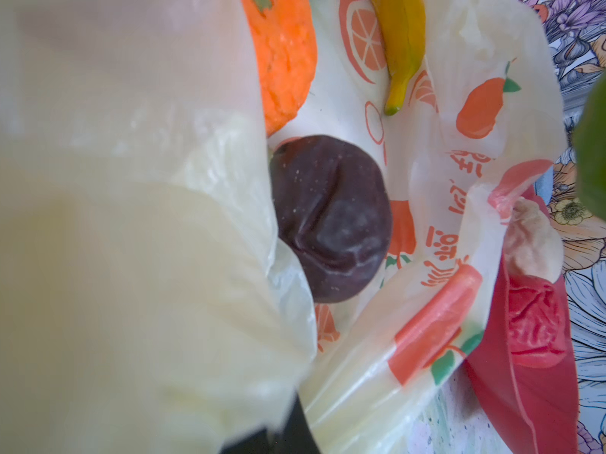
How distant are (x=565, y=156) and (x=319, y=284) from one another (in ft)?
2.840

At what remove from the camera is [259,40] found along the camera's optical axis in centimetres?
6.2

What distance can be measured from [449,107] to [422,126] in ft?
0.070

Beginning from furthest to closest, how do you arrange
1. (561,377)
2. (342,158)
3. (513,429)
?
1. (561,377)
2. (513,429)
3. (342,158)

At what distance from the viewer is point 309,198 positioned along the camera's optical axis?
84 mm

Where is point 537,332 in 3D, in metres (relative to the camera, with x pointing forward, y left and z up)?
(0.207, -0.164, -0.070)

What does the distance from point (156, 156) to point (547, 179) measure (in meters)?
0.650

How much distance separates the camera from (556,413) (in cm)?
28.1

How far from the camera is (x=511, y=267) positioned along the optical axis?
0.244 m

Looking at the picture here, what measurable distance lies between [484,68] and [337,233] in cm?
18.3

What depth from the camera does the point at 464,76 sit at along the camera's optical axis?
7.64 inches

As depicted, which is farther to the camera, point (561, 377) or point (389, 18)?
point (561, 377)

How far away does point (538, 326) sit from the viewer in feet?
0.683

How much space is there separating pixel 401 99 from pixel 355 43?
0.053 meters

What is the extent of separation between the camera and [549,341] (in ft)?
0.687

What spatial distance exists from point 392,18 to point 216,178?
0.709ft

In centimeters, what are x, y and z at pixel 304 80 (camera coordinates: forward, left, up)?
(8.6, 0.0, 4.7)

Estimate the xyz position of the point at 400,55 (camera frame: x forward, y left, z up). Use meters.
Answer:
(0.205, -0.074, 0.125)

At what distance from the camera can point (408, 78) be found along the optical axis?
20.8cm

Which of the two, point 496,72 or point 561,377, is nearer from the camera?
point 496,72

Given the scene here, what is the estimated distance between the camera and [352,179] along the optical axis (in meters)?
0.092

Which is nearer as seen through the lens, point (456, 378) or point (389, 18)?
point (389, 18)

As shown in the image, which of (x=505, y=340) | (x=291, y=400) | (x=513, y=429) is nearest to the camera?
(x=291, y=400)
